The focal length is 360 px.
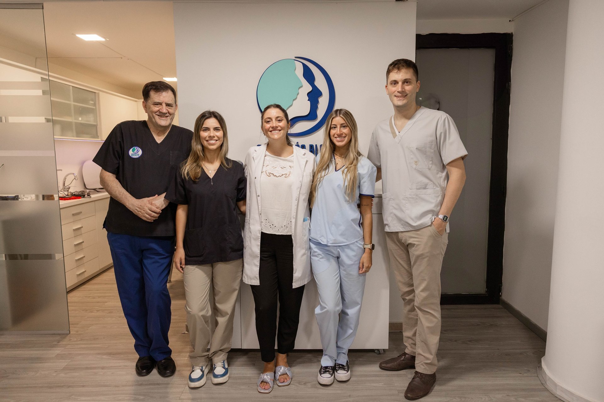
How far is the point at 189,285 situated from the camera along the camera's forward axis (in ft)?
6.98

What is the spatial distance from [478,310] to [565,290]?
1.31 meters

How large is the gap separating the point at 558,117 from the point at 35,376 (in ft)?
12.9

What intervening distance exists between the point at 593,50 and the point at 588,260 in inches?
42.6

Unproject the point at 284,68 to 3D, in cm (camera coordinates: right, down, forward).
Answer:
(-12, -89, 244)

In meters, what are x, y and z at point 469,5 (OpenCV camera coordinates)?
(1.28, -1.49, 2.76)

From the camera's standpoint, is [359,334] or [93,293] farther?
[93,293]

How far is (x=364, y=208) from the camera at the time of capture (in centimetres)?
214

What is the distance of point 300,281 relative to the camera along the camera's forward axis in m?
2.11

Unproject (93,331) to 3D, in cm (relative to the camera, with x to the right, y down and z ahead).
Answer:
(-167, 104, 290)

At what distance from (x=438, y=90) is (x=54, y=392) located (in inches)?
138

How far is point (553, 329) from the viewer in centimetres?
212

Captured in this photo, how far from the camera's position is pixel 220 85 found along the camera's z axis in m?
2.43

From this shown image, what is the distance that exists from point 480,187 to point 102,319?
3517mm

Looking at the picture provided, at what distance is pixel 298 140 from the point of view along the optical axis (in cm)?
251

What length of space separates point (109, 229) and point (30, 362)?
3.76 feet

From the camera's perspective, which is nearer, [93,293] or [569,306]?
[569,306]

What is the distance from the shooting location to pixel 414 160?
80.7 inches

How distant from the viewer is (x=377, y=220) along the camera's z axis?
2.38 m

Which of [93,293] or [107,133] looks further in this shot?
[107,133]

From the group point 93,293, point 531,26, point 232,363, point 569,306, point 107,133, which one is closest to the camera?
point 569,306

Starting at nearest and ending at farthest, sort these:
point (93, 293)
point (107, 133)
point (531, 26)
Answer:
point (531, 26)
point (93, 293)
point (107, 133)

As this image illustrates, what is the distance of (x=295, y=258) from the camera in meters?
2.08
